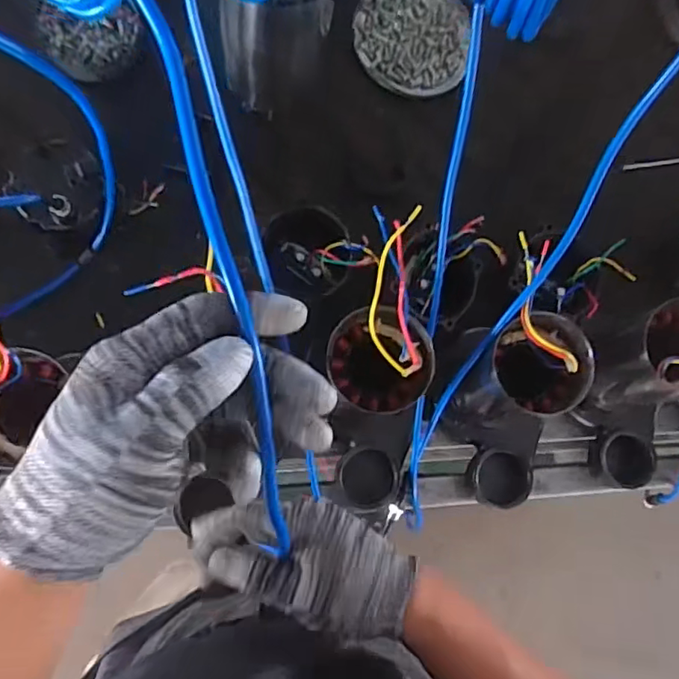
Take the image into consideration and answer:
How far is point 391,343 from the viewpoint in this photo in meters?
0.508

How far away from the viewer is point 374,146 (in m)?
0.693

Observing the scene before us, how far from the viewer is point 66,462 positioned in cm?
22.8

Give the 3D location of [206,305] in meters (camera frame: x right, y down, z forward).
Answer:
(-0.060, -0.014, 0.268)

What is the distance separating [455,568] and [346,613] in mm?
1392

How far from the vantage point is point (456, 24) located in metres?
0.742

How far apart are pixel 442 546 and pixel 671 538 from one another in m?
0.633

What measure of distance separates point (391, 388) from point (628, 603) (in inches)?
61.88

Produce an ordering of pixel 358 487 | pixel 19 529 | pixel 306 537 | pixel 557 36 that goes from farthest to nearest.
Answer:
pixel 557 36 → pixel 358 487 → pixel 306 537 → pixel 19 529

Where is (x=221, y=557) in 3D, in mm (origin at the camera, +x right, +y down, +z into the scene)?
(-75, 141, 355)

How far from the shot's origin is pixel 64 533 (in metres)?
0.229

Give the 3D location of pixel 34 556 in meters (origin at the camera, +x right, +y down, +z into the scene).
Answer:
(-0.124, 0.090, 0.231)

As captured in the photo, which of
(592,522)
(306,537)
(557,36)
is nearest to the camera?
(306,537)

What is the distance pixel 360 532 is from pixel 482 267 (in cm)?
36.6

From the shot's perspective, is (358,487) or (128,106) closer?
(358,487)

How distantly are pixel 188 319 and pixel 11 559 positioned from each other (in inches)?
4.81

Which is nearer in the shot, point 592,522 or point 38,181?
point 38,181

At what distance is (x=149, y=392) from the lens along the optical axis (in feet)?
0.782

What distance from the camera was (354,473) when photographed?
0.593 meters

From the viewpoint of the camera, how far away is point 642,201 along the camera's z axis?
2.236 ft

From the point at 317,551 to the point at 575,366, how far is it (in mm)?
284

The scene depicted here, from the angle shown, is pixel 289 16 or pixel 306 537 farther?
pixel 289 16

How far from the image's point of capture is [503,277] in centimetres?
61.8
